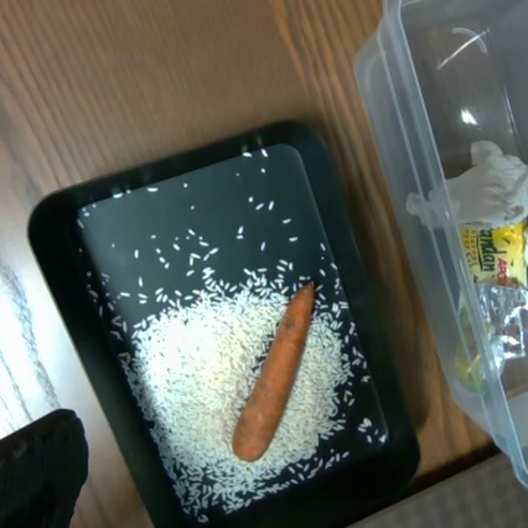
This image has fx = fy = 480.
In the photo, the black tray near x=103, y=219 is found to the left of the gripper.
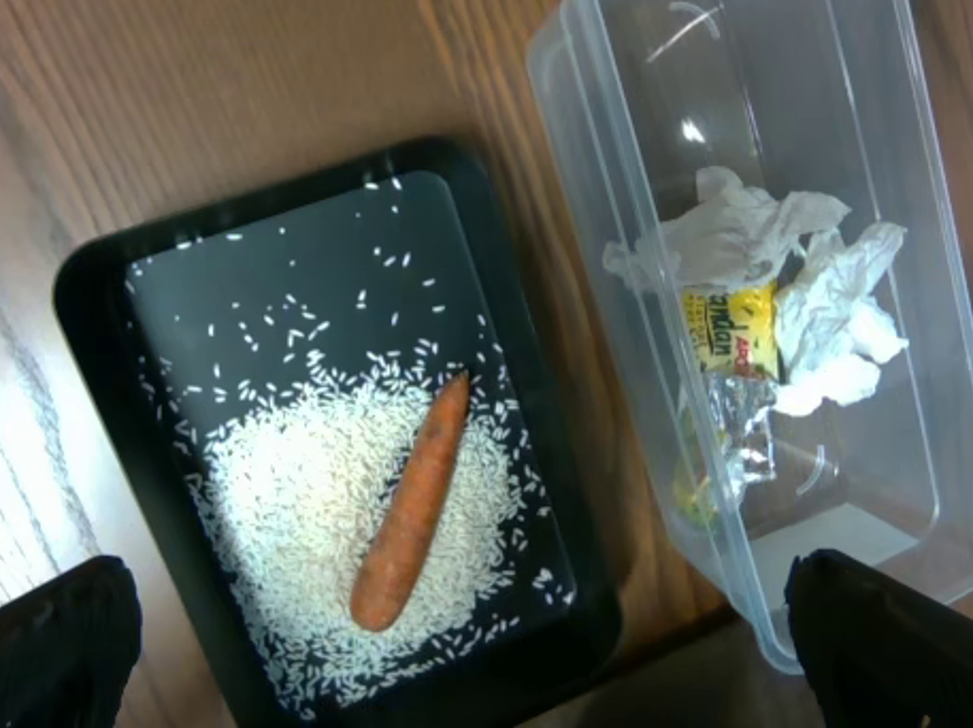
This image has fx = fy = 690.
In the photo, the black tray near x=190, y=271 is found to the left of the gripper.
